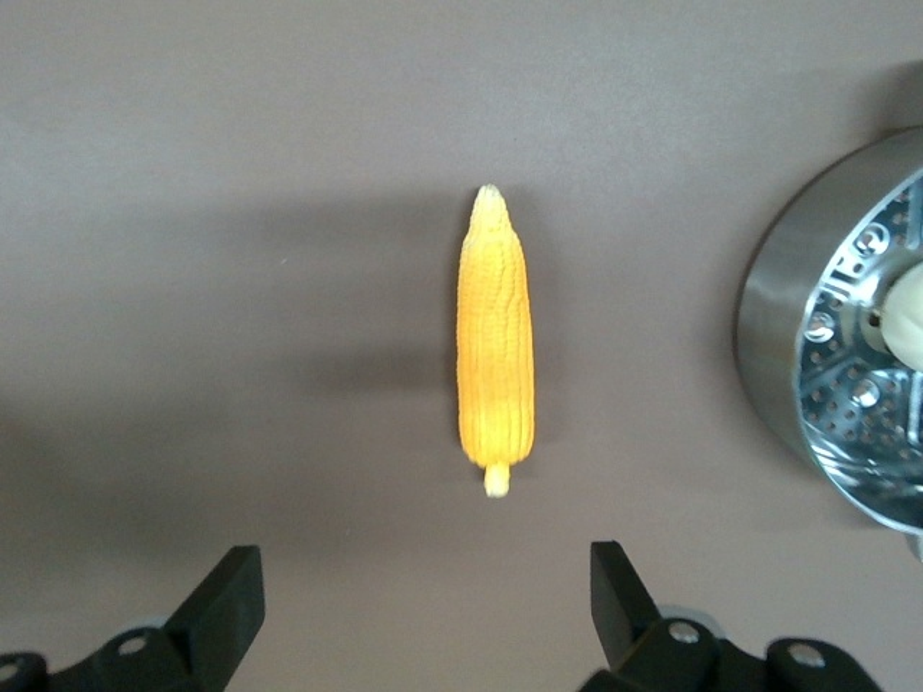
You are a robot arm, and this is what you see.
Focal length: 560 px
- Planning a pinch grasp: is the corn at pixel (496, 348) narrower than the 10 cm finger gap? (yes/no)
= yes
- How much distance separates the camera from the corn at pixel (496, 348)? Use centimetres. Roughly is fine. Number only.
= 34
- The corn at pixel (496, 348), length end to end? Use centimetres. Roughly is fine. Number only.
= 21
